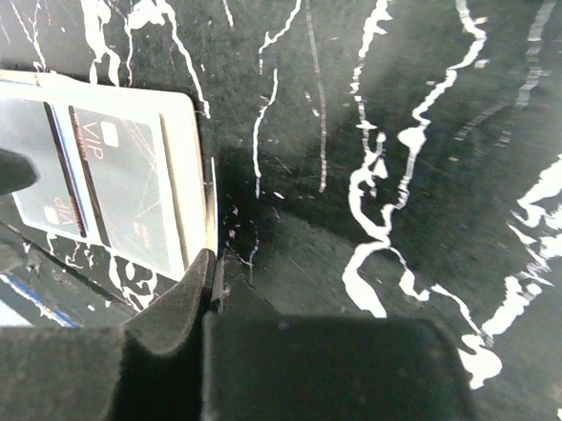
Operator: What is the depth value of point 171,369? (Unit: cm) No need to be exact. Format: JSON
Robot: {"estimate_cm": 5}
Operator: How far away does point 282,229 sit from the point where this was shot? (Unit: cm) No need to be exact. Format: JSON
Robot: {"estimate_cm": 18}
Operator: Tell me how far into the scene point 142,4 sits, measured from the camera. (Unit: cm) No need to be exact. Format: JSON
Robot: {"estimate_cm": 16}
